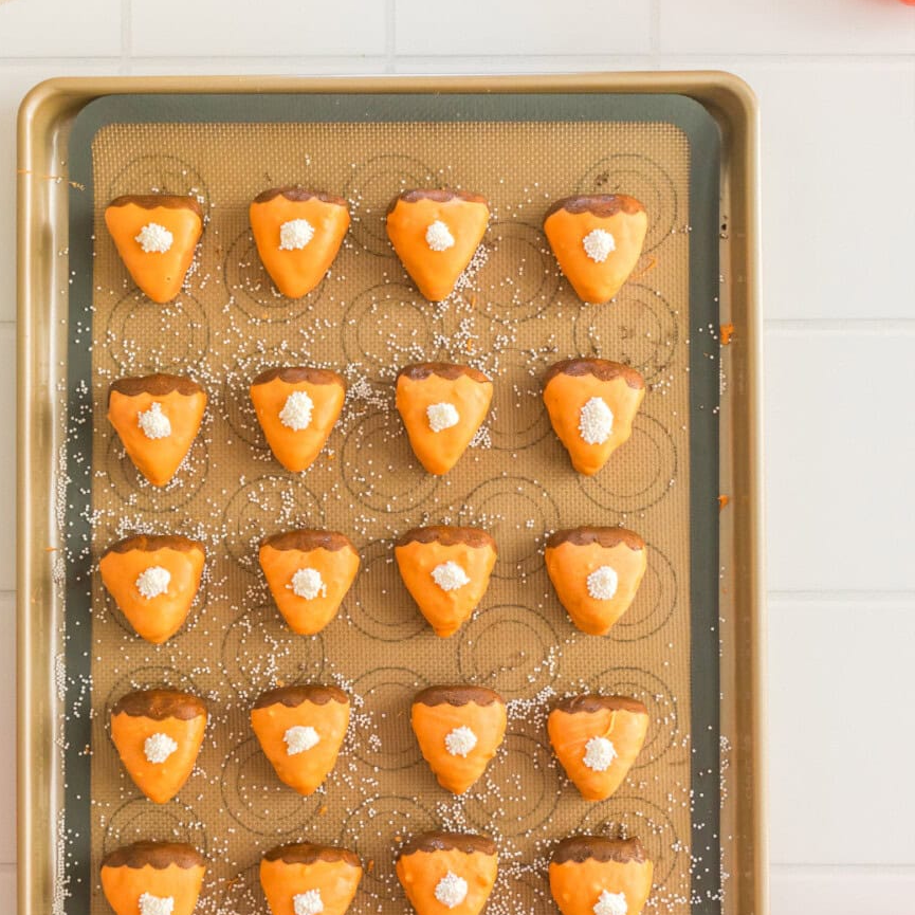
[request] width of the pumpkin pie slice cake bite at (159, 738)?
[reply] 4.0 cm.
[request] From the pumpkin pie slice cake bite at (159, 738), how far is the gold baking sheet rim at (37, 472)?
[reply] 13.4 cm.
